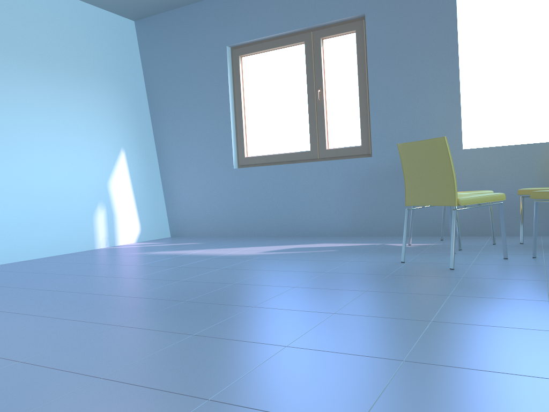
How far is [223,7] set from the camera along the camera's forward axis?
4893mm

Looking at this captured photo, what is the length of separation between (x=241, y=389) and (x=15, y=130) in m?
3.68

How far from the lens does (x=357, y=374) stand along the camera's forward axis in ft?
3.90

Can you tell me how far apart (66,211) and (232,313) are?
2999 mm

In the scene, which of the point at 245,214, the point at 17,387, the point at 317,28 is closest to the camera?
the point at 17,387

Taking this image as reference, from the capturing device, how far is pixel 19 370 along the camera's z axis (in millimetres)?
1358

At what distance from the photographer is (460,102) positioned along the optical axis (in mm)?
3860

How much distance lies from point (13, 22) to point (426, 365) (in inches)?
174

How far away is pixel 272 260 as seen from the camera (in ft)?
10.4

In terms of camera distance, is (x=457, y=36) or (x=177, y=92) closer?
(x=457, y=36)

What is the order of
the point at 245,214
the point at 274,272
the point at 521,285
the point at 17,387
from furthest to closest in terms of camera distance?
the point at 245,214, the point at 274,272, the point at 521,285, the point at 17,387

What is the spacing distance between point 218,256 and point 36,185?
1.78 meters

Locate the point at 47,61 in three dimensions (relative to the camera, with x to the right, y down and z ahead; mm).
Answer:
(-2083, -1329, 4373)

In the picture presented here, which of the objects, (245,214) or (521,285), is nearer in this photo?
(521,285)

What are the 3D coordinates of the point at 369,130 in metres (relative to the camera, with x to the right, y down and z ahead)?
(0.85, -0.68, 4.29)

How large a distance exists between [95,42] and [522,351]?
4890mm

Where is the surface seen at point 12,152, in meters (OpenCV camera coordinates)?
(-2.16, -0.44, 3.93)

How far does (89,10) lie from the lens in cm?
492

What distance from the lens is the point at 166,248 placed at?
426 cm

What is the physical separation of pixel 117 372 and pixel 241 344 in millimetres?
374

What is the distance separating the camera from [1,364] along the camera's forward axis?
4.65 ft

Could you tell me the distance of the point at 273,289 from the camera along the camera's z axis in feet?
7.38

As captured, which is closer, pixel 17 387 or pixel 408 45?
pixel 17 387
